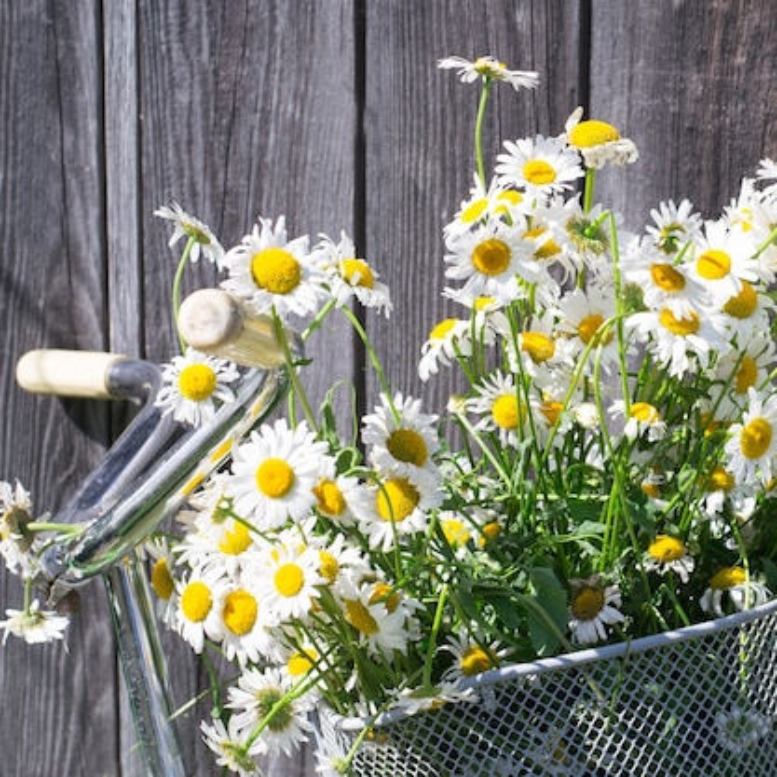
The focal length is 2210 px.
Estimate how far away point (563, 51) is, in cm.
164.5
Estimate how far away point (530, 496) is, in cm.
125.5
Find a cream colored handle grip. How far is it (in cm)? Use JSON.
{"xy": [66, 373], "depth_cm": 163.1}
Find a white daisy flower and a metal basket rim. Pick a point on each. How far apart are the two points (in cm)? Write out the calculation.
White daisy flower: pixel (278, 474), depth ≈ 112.8 cm
Metal basket rim: pixel (615, 649), depth ≈ 117.7 cm
Gap in the image plane ≈ 19.7 cm
Depth gap = 117.7 - 112.8 = 4.9 cm
Total distance = sqrt(gap in the image plane^2 + depth gap^2) = sqrt(19.7^2 + 4.9^2) = 20.3 cm
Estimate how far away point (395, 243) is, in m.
1.667
